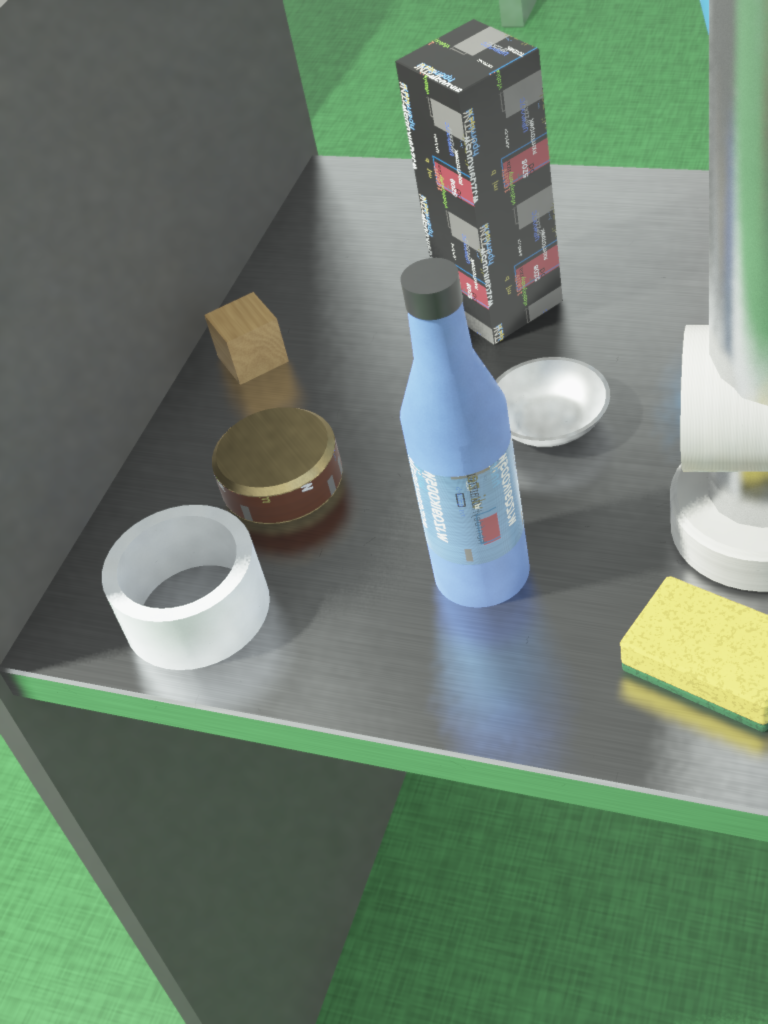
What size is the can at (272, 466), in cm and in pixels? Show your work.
Actual span: about 8.3 cm
Endpoints: (218, 485), (336, 445)
Span in the image = sqrt((336 - 218)^2 + (485 - 445)^2) = 125 px
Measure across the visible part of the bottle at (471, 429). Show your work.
Actual span: about 5.8 cm
Endpoints: (406, 442), (509, 422)
Span in the image = sqrt((509 - 406)^2 + (442 - 422)^2) = 105 px
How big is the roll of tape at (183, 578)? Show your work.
Actual span: about 10.5 cm
Endpoints: (154, 514), (221, 660)
Span in the image = sqrt((221 - 154)^2 + (660 - 514)^2) = 161 px
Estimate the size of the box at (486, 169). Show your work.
Actual span: about 21.9 cm
Endpoints: (461, 25), (515, 330)
Span in the image = sqrt((515 - 461)^2 + (330 - 25)^2) = 310 px
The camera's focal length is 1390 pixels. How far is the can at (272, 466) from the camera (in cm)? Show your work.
Distance = focal length * actual span / span in the image = 1390 * 8.3 / 125 = 92.3 cm
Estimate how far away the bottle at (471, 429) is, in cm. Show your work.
Distance = focal length * actual span / span in the image = 1390 * 5.8 / 105 = 76.8 cm
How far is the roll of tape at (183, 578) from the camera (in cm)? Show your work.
Distance = focal length * actual span / span in the image = 1390 * 10.5 / 161 = 90.7 cm
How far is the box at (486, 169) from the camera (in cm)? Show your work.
Distance = focal length * actual span / span in the image = 1390 * 21.9 / 310 = 98.2 cm
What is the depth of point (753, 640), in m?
0.771
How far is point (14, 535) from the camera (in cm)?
88.5
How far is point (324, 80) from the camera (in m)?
2.963
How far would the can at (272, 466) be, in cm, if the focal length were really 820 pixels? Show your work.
Distance = focal length * actual span / span in the image = 820 * 8.3 / 125 = 54.4 cm
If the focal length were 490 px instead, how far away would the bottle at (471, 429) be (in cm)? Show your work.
Distance = focal length * actual span / span in the image = 490 * 5.8 / 105 = 27.1 cm
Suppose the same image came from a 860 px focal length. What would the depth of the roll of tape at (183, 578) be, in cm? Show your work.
Distance = focal length * actual span / span in the image = 860 * 10.5 / 161 = 56.1 cm
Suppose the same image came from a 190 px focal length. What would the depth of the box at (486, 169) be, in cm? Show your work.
Distance = focal length * actual span / span in the image = 190 * 21.9 / 310 = 13.4 cm
